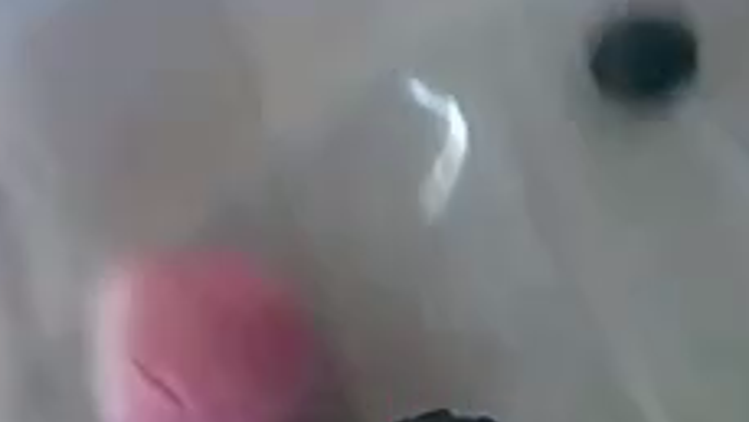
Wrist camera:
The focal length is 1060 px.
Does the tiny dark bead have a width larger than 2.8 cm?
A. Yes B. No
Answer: B.
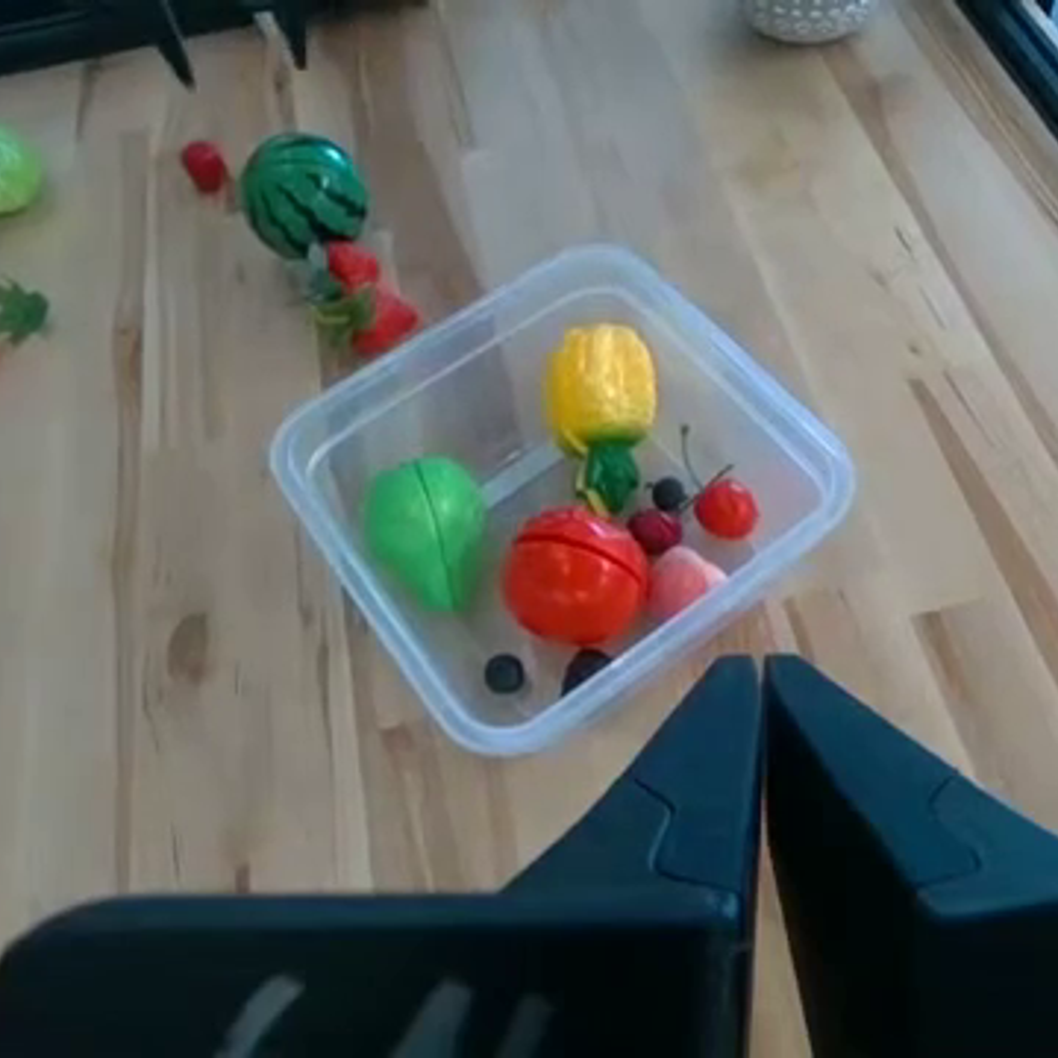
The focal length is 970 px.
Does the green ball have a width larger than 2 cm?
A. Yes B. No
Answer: A.
